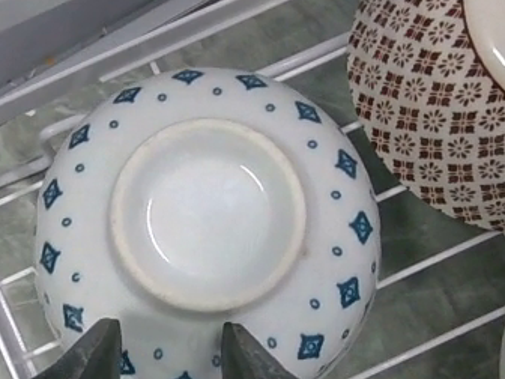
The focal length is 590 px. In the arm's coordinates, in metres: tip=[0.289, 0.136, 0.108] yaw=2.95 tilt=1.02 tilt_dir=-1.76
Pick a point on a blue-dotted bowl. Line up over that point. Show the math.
Blue-dotted bowl: at (209, 202)
Spot straight below the gripper: (180, 341)
Offset right in the picture ≈ 0.007 m
Offset up in the picture ≈ 0.034 m
Picture right, in the arm's axes = (cos(yaw), sin(yaw)) = (cos(2.95), sin(2.95)) = (-0.982, 0.190)
Picture up, in the arm's axes = (-sin(yaw), cos(yaw)) = (-0.190, -0.982)
Move = offset right * picture right + offset up * picture up = 0.007 * (-0.982, 0.190) + 0.034 * (-0.190, -0.982) = (-0.013, -0.032) m
New position = tip + move = (0.289, 0.136) + (-0.013, -0.032) = (0.276, 0.104) m
Length of the move = sqrt((-0.013)^2 + (-0.032)^2) = 0.035 m
Lined up before the move (within 0.02 m)? 0.035 >= 0.02, so no
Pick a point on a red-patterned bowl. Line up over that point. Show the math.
Red-patterned bowl: at (502, 59)
Spot straight below the gripper: (180, 341)
Offset right in the picture ≈ 0.083 m
Offset up in the picture ≈ 0.071 m
Picture right, in the arm's axes = (cos(yaw), sin(yaw)) = (cos(2.95), sin(2.95)) = (-0.982, 0.190)
Picture up, in the arm's axes = (-sin(yaw), cos(yaw)) = (-0.190, -0.982)
Move = offset right * picture right + offset up * picture up = 0.083 * (-0.982, 0.190) + 0.071 * (-0.190, -0.982) = (-0.095, -0.054) m
New position = tip + move = (0.289, 0.136) + (-0.095, -0.054) = (0.194, 0.082) m
Length of the move = sqrt((-0.095)^2 + (-0.054)^2) = 0.109 m
Lined up before the move (within 0.02 m)? 0.109 >= 0.02, so no
